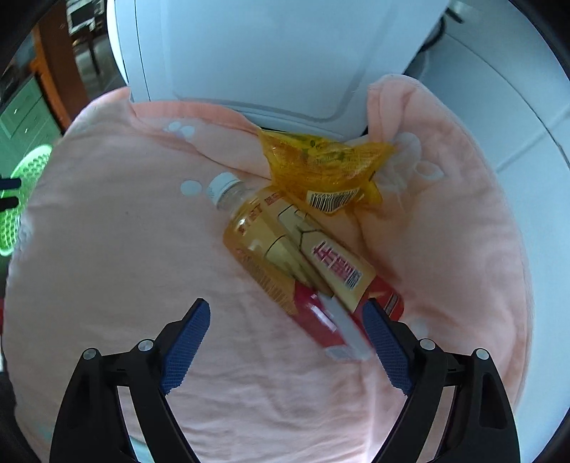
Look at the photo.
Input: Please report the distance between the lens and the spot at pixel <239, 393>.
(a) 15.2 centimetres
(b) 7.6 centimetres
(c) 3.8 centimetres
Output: (a) 15.2 centimetres
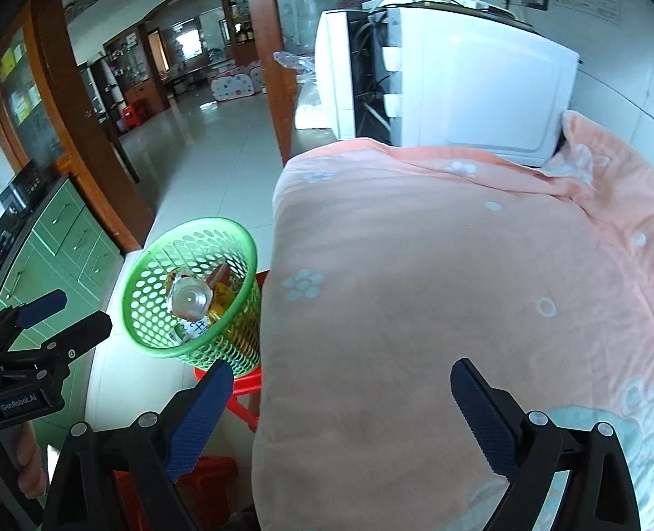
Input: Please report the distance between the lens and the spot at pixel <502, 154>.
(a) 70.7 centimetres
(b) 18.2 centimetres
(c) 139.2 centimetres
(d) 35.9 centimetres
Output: (d) 35.9 centimetres
